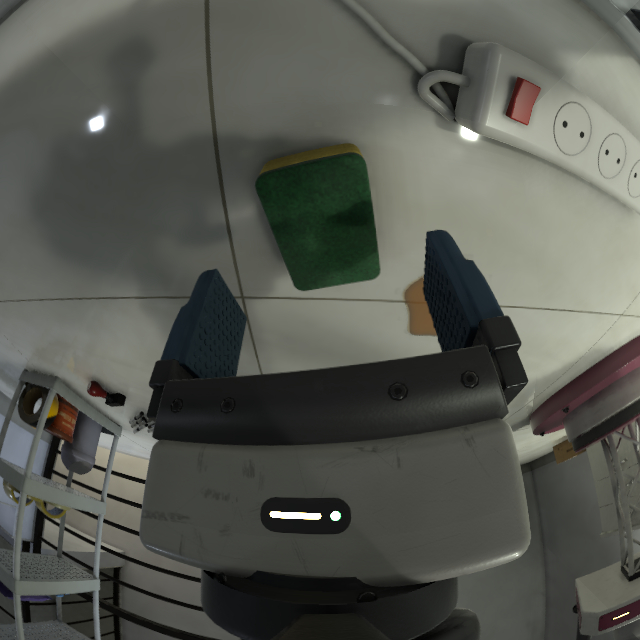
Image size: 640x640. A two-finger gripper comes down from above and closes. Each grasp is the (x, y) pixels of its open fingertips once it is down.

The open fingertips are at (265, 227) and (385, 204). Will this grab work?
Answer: Yes

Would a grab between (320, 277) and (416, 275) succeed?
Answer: No

